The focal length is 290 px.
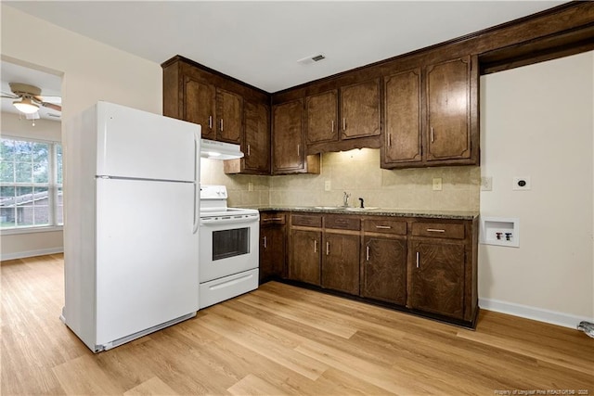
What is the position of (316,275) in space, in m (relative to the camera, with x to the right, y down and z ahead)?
(0.22, 0.85, 3.14)

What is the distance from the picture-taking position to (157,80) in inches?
119

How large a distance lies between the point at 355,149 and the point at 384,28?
134cm

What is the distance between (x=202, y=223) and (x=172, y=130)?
33.5 inches

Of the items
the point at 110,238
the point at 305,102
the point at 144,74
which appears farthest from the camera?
the point at 305,102

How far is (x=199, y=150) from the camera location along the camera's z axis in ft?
8.07

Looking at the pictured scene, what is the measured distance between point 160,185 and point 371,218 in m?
1.84

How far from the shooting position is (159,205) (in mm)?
2178

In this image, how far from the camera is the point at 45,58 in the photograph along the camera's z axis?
90.0 inches

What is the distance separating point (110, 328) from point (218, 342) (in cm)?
72

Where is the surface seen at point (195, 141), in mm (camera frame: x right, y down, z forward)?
(-856, -477, 2439)

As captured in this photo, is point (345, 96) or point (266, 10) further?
point (345, 96)

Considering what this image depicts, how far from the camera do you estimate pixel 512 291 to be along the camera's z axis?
8.48 feet

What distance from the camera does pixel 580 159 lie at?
7.52ft

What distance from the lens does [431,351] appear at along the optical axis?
1960 millimetres

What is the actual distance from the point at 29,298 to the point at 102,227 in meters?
1.99

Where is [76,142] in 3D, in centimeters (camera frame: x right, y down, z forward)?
(-163, -41, 215)

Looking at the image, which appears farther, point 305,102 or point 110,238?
point 305,102

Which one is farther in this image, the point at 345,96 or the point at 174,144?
the point at 345,96

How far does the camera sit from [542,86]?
243cm

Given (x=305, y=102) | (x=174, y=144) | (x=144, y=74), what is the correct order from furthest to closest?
(x=305, y=102), (x=144, y=74), (x=174, y=144)

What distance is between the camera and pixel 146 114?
6.93 ft

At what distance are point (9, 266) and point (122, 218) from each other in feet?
13.1
